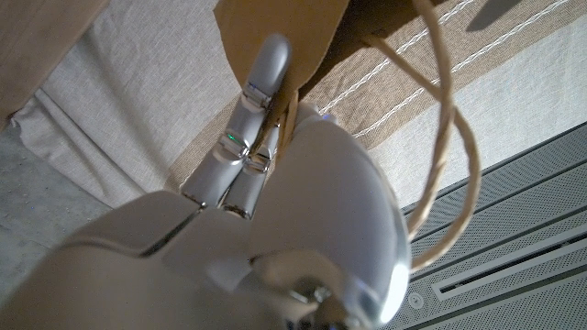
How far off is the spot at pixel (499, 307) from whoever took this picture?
909 millimetres.

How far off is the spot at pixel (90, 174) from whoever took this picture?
542 millimetres.

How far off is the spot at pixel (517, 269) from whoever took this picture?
945 millimetres.

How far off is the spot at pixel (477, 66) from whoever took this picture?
469 millimetres.

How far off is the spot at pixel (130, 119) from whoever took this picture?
498 millimetres.

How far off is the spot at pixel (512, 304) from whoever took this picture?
893 millimetres.

